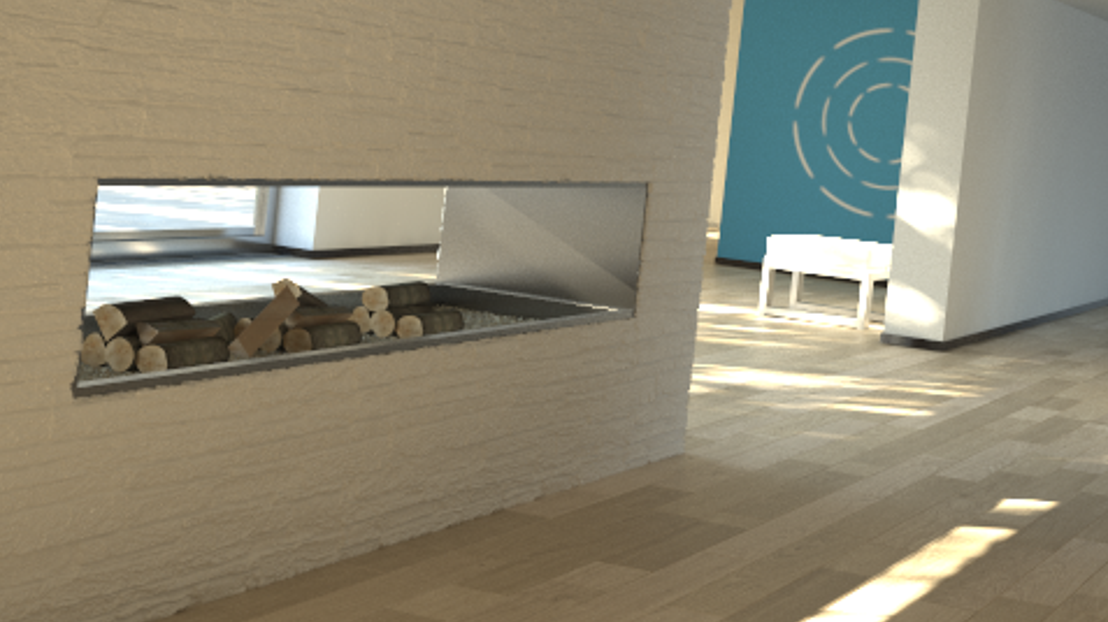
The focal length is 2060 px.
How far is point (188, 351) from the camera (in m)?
4.535
